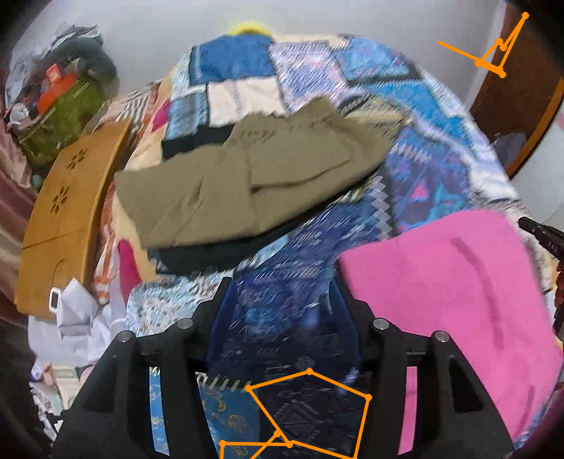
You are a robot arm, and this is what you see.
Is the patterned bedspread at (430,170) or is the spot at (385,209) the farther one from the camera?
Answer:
the patterned bedspread at (430,170)
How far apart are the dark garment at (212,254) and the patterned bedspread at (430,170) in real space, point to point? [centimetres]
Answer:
about 28 centimetres
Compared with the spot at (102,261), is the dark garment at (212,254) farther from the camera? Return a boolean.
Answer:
false
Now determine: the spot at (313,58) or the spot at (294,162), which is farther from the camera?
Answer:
the spot at (313,58)
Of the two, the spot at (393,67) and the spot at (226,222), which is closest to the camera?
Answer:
the spot at (226,222)
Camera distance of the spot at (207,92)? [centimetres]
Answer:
about 38 centimetres
